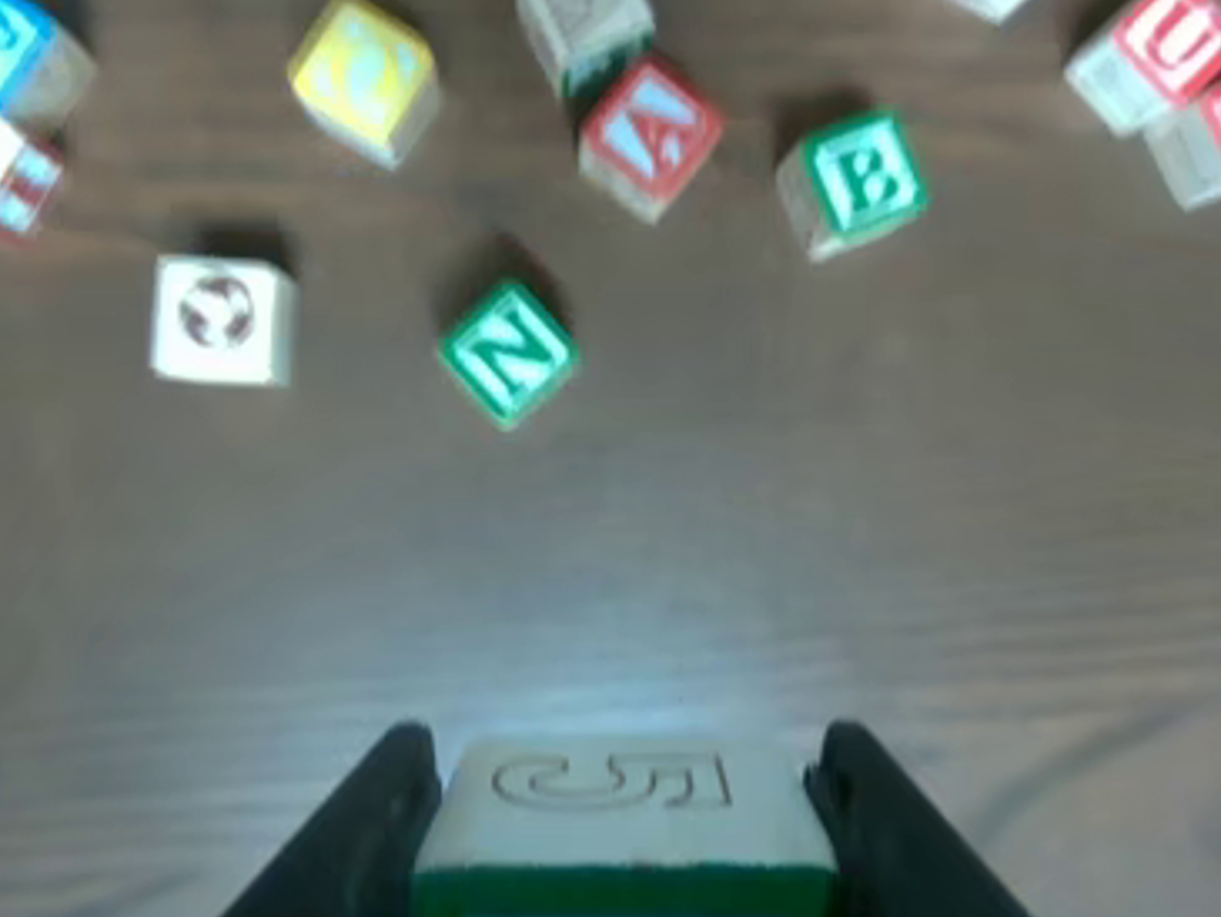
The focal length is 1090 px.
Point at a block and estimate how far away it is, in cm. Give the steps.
Pixel: (623, 871)
Edge pixels: (416, 871), (834, 871)
Size in the image = 834 - 416 = 418 px
Actual size: about 2.8 cm
Depth = focal length * actual size / size in the image = 1090 * 2.8 / 418 = 7.3 cm
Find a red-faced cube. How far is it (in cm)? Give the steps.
Pixel: (653, 125)
Edge pixels: (607, 189), (688, 87)
Size in the image = sqrt((688 - 607)^2 + (189 - 87)^2) = 130 px
Actual size: about 3.6 cm
Depth = focal length * actual size / size in the image = 1090 * 3.6 / 130 = 30.2 cm
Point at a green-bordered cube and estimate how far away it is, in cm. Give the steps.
Pixel: (848, 172)
Edge pixels: (825, 128), (874, 238)
Size in the image = sqrt((874 - 825)^2 + (238 - 128)^2) = 120 px
Actual size: about 3.4 cm
Depth = focal length * actual size / size in the image = 1090 * 3.4 / 120 = 30.9 cm
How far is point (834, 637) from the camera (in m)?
0.331
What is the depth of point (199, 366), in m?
0.290
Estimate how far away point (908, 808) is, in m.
0.079
